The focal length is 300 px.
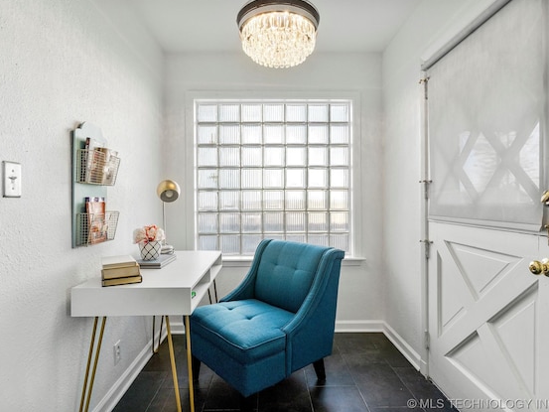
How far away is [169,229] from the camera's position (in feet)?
9.27

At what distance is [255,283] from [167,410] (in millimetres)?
944

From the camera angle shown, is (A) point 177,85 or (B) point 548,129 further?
(A) point 177,85

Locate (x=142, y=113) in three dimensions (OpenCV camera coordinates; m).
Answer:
(-1.04, -0.73, 2.34)

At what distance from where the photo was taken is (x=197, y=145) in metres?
2.89

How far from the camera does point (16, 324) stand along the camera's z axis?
3.72 feet

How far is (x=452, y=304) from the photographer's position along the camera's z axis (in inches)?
72.0

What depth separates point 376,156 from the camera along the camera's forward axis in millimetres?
2856

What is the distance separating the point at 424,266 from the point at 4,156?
7.74ft

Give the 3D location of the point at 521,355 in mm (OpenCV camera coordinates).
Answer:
(1097, 666, 1349)

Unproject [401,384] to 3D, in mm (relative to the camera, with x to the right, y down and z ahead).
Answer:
(849, 1196, 2023)

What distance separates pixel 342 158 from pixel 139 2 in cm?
207

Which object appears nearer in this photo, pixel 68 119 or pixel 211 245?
pixel 68 119

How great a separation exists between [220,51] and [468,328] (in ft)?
9.41

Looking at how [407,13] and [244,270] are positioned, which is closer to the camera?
[407,13]

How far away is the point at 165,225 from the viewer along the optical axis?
280 cm

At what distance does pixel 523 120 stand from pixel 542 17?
1.31ft

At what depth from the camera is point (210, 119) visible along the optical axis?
2904 mm

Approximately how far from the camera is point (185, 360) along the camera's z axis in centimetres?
228

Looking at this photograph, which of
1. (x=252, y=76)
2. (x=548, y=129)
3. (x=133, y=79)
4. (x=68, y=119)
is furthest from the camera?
(x=252, y=76)

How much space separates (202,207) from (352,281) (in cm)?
161

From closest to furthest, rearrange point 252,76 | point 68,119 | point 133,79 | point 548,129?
1. point 548,129
2. point 68,119
3. point 133,79
4. point 252,76

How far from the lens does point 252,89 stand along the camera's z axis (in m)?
2.82
